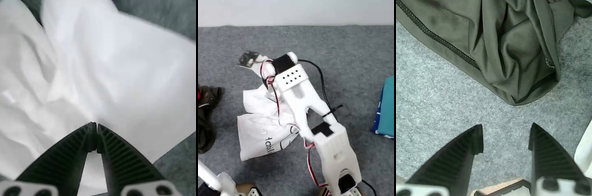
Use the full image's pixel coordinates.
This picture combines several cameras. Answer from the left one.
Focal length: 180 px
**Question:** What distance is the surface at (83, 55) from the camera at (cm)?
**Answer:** About 17.7 centimetres from the camera.

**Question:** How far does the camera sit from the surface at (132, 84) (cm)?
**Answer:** 18.5 centimetres or so.

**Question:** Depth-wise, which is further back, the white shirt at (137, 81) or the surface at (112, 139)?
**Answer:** That's the white shirt at (137, 81).

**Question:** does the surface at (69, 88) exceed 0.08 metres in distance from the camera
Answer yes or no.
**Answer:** Yes

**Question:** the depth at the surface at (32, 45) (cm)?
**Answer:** 17.6 centimetres.

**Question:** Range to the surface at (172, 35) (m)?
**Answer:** 0.173 metres.

